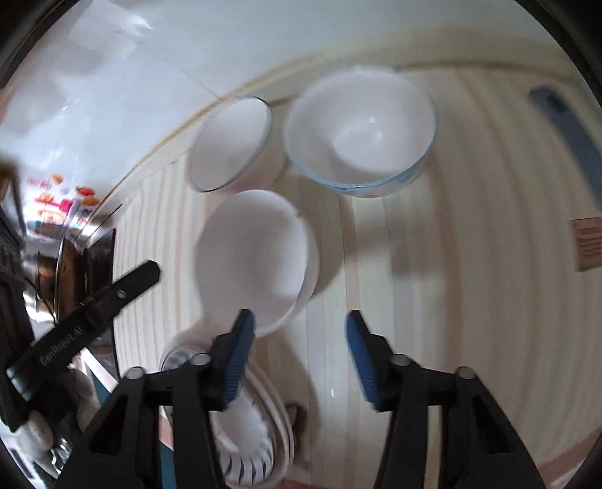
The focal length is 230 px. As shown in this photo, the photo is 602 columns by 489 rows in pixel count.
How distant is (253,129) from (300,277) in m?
0.182

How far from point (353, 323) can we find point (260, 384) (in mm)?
121

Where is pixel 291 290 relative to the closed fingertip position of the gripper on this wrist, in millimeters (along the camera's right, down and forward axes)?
(-11, -4, 84)

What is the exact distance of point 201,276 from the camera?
20.2 centimetres

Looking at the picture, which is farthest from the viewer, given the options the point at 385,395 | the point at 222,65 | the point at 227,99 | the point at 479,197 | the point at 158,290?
the point at 158,290

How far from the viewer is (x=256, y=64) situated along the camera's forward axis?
182 millimetres

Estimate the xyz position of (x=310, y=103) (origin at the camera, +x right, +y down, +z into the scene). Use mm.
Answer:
(8, -133, 173)

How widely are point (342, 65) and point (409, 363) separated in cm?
26.7

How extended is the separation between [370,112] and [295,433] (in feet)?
1.091

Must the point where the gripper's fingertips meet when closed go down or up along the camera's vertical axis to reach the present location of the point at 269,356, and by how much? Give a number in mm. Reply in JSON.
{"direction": "down", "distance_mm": 63}

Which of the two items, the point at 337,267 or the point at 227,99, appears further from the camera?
the point at 227,99

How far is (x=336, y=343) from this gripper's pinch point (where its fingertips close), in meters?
0.077

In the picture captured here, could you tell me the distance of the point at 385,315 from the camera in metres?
0.175

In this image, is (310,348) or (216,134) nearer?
(310,348)

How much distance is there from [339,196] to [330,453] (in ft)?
0.838

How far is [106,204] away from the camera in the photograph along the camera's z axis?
1.352 feet

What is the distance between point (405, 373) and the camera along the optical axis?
0.066 meters

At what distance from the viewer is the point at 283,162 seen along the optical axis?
23.4 cm

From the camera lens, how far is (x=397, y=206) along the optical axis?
0.601 ft

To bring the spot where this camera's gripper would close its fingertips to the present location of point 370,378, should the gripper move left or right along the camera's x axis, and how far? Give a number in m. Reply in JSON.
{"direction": "right", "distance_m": 0.024}

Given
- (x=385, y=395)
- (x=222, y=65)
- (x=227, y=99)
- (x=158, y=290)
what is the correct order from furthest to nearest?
(x=158, y=290), (x=227, y=99), (x=222, y=65), (x=385, y=395)

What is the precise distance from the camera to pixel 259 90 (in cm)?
22.2

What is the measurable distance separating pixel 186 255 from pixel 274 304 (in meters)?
0.152

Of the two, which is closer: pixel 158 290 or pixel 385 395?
pixel 385 395

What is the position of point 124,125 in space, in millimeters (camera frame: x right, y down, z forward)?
(-251, -184, 219)

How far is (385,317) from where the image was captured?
0.575ft

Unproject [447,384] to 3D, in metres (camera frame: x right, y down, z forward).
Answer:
(0.052, 0.046, 0.061)
